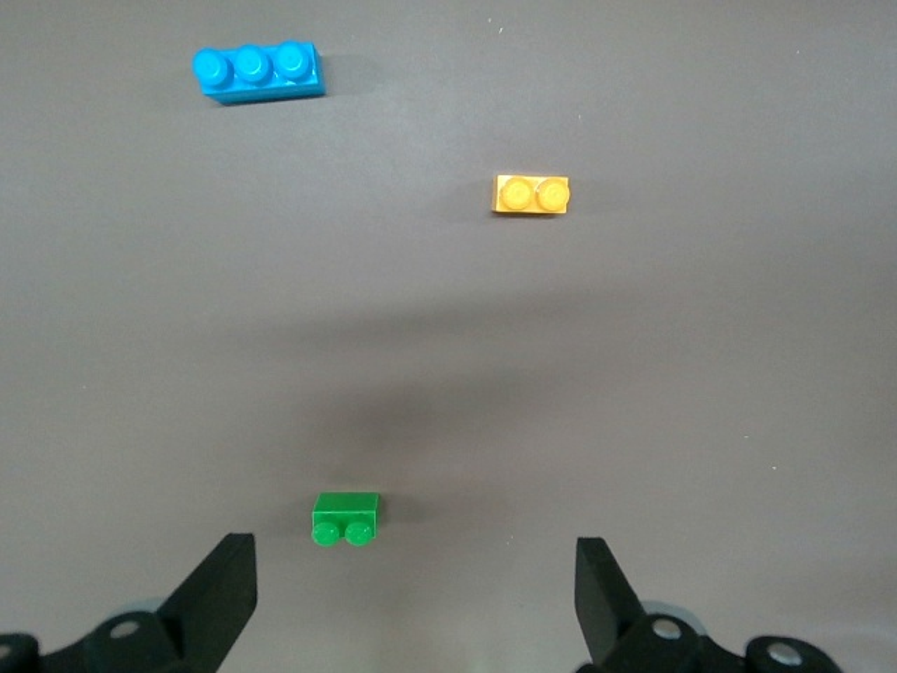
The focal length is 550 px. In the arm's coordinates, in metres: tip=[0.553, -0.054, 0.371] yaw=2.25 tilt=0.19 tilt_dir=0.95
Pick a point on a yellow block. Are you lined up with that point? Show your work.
Yellow block: at (531, 194)
Spot straight below the gripper: (421, 303)
Offset right in the picture ≈ 0.096 m
Offset up in the picture ≈ 0.100 m
Picture right, in the arm's axes = (cos(yaw), sin(yaw)) = (cos(2.25), sin(2.25)) = (-0.628, 0.778)
Picture up, in the arm's axes = (-sin(yaw), cos(yaw)) = (-0.778, -0.628)
Move = offset right × picture right + offset up × picture up = 0.096 × (-0.628, 0.778) + 0.100 × (-0.778, -0.628) = (-0.138, 0.012) m
Target = tip + move = (0.553, -0.054) + (-0.138, 0.012) = (0.415, -0.042) m
Length of the move = √((-0.138)² + 0.012²) = 0.139 m
Lined up (within 0.02 m)? 0.139 ≥ 0.02, so no
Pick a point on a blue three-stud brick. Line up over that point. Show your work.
Blue three-stud brick: at (259, 72)
Spot straight below the gripper: (421, 303)
Offset right in the picture ≈ -0.119 m
Offset up in the picture ≈ 0.195 m
Picture right, in the arm's axes = (cos(yaw), sin(yaw)) = (cos(2.25), sin(2.25)) = (-0.628, 0.778)
Picture up, in the arm's axes = (-sin(yaw), cos(yaw)) = (-0.778, -0.628)
Move = offset right × picture right + offset up × picture up = -0.119 × (-0.628, 0.778) + 0.195 × (-0.778, -0.628) = (-0.077, -0.215) m
Target = tip + move = (0.553, -0.054) + (-0.077, -0.215) = (0.476, -0.269) m
Length of the move = √((-0.077)² + (-0.215)²) = 0.228 m
Lined up already (within 0.02 m)? 0.228 ≥ 0.02, so no
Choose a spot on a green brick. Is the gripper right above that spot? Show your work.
Green brick: at (346, 518)
Spot straight below the gripper: (421, 303)
Offset right in the picture ≈ -0.082 m
Offset up in the picture ≈ -0.210 m
Picture right, in the arm's axes = (cos(yaw), sin(yaw)) = (cos(2.25), sin(2.25)) = (-0.628, 0.778)
Picture up, in the arm's axes = (-sin(yaw), cos(yaw)) = (-0.778, -0.628)
Move = offset right × picture right + offset up × picture up = -0.082 × (-0.628, 0.778) + (-0.210) × (-0.778, -0.628) = (0.215, 0.068) m
Target = tip + move = (0.553, -0.054) + (0.215, 0.068) = (0.768, 0.014) m
Length of the move = √(0.215² + 0.068²) = 0.225 m
Lined up (within 0.02 m)? 0.225 ≥ 0.02, so no
